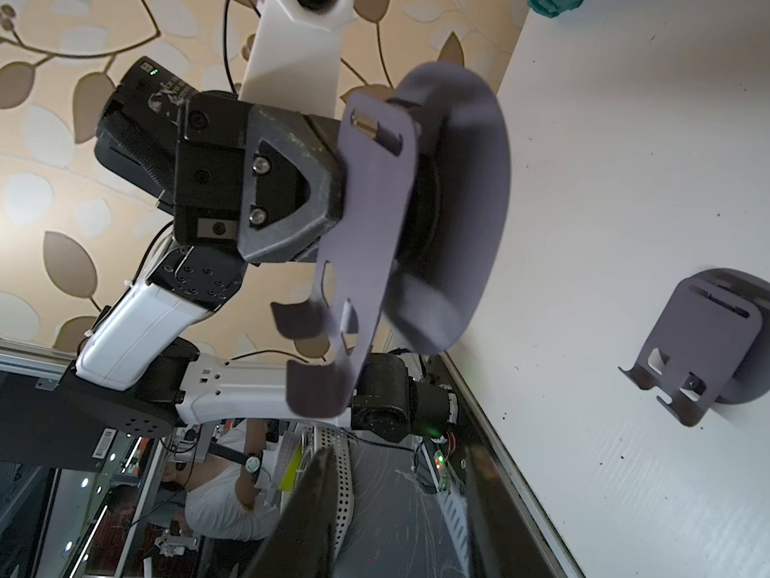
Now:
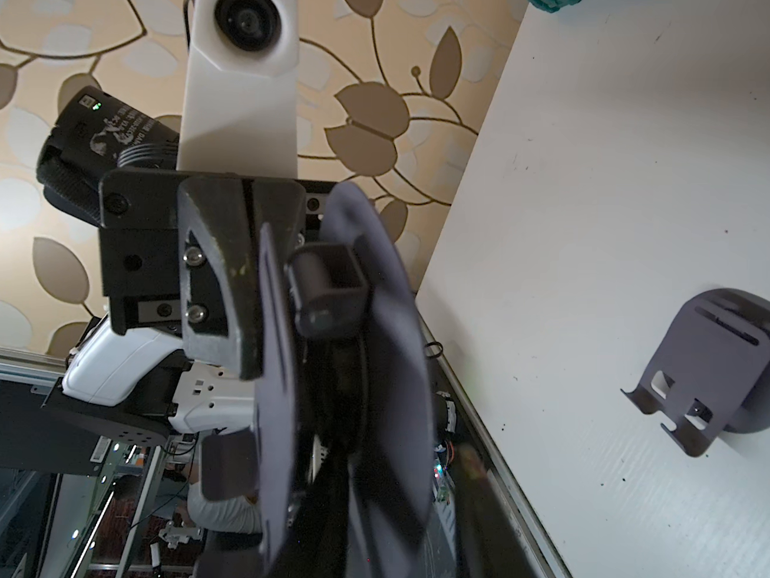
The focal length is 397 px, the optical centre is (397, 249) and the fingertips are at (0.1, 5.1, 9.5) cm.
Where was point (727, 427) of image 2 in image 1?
[719, 399]
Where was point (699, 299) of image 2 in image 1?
[693, 279]
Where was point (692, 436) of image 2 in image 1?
[687, 407]
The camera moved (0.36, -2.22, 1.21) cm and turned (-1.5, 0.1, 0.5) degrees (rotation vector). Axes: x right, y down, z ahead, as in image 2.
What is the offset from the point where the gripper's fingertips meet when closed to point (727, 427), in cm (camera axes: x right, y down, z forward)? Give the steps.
Match in image 1: (719, 399)
Lens distortion: small
With the camera's turn undone = (719, 399) rotated by (1.5, -0.1, -0.5) degrees = (716, 384)
Parallax in y = 384 − 427 = -43 px
Pixels from centre = 384 − 249 = 135 px
Depth = (focal length × move down − pixels from centre × move ahead) / parallax = (397 × (-2.22) − 135 × 1.21) / (-43) = (-881.34 − 163.35) / (-43) = -1044.69 / (-43) = 24.3 cm
Right of the camera ≈ 20.2 cm
Down from the camera ≈ 10.2 cm
From the fingertips = (right, down, depth) − fingertips = (20.2, 10.2, 24.3) − (0.1, 5.1, 9.5) = (20.1, 5.1, 14.8) cm
Is that point where the fingertips would close? no
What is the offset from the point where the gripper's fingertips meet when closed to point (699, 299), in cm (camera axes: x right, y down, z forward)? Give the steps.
Match in image 1: (693, 279)
Lens distortion: small
With the camera's turn undone = (693, 279) rotated by (1.5, -0.1, -0.5) degrees = (692, 266)
Parallax in y = 266 − 299 = -33 px
Pixels from centre = 266 − 249 = 17 px
Depth = (focal length × move down − pixels from centre × move ahead) / parallax = (397 × (-2.22) − 17 × 1.21) / (-33) = (-881.34 − 20.57) / (-33) = -901.91 / (-33) = 27.3 cm
Right of the camera ≈ 20.7 cm
Down from the camera ≈ 3.3 cm
From the fingertips = (right, down, depth) − fingertips = (20.7, 3.3, 27.3) − (0.1, 5.1, 9.5) = (20.6, -1.8, 17.8) cm
Is that point where the fingertips would close? no
